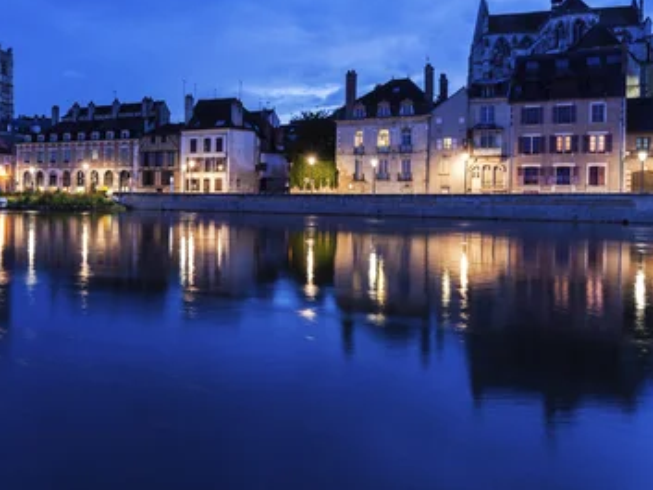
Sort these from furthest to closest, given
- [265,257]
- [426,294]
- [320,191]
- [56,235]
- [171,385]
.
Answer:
1. [320,191]
2. [56,235]
3. [265,257]
4. [426,294]
5. [171,385]

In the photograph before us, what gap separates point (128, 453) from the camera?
21.6ft

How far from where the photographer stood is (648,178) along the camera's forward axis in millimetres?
63024

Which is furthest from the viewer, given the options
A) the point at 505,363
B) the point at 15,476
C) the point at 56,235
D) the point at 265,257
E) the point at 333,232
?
the point at 333,232

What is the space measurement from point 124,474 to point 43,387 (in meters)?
2.80

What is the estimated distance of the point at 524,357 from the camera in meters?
10.7

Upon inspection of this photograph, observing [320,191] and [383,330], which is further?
[320,191]

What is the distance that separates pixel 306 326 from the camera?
1253 cm

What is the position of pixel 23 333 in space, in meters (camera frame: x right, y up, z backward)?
(-4.66, -1.38, -11.15)

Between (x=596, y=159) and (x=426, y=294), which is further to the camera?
(x=596, y=159)

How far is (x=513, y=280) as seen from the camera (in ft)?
63.5

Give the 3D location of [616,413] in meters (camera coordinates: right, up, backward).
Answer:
(3.02, -1.76, -8.42)

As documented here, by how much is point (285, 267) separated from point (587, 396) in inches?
513

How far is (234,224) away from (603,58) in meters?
39.0

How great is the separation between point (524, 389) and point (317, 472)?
3632mm

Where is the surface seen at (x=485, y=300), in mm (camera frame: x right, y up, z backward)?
(3191, -1109, -15791)

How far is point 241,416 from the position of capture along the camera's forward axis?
306 inches

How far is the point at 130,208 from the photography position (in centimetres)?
6712

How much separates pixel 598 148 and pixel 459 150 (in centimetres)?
1075

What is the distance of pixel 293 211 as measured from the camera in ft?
201

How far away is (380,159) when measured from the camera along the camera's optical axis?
6849 cm

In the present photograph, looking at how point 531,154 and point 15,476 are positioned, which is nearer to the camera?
point 15,476

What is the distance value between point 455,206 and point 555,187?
11898 mm
